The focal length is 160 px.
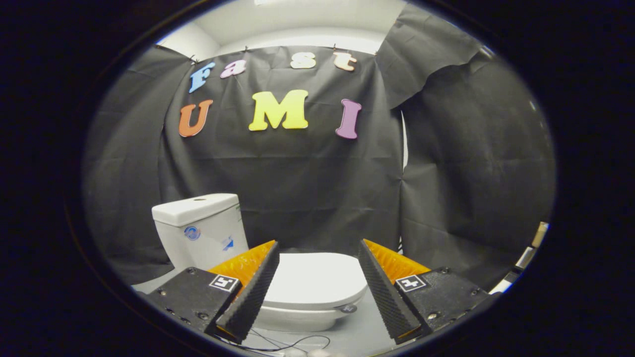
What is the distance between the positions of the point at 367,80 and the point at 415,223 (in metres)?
1.289

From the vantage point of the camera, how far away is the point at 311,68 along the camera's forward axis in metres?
0.979

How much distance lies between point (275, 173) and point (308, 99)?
0.651 m

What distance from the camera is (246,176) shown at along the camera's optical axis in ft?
3.410

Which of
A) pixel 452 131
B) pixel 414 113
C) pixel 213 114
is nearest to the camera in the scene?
pixel 452 131

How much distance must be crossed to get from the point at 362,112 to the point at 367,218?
0.925 m

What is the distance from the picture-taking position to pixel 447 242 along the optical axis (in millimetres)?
570

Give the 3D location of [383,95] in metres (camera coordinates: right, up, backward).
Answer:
(0.474, 0.749, -0.991)

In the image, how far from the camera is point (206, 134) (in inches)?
37.79

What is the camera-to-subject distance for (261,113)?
3.234 ft

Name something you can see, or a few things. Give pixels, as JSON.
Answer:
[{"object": "lid", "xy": [317, 280]}]

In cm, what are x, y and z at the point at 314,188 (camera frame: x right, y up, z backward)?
(-5.0, -5.7, -111.6)

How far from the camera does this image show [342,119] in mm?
1041

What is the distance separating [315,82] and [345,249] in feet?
4.995

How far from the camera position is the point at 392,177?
1.048m

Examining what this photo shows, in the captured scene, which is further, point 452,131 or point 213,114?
point 213,114

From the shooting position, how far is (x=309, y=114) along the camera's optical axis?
1025 millimetres

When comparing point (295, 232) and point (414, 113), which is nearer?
point (414, 113)
